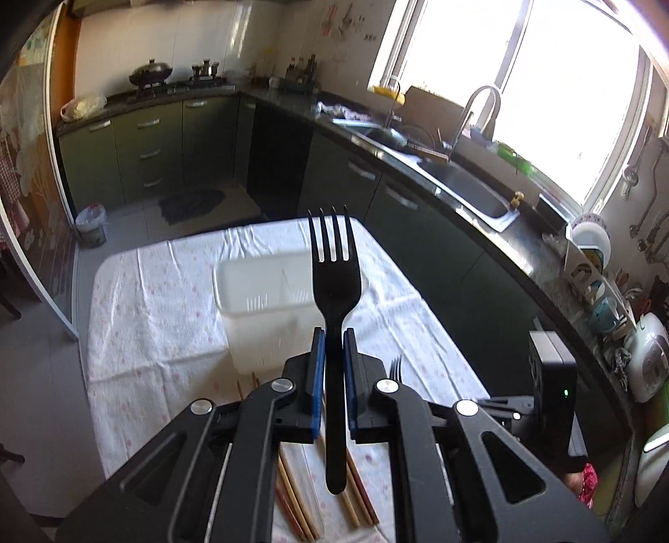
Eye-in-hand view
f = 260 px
What depth does the camera see the point at (301, 214) at, in mm?
about 1259 mm
What depth does the camera see the point at (212, 386) at, in mm?
about 284 mm
What depth does the camera see the point at (445, 439) at, in mm?
about 60 mm
What depth does the camera see the point at (471, 193) at, in mm?
about 944 mm
What depth does the camera see the point at (328, 92) at, in mm?
about 1499 mm
What depth does the camera see the point at (246, 293) at, in mm?
about 254 mm
Less than 600 mm from the camera: is that where the point at (252, 117) is? Reply YES or NO.
NO
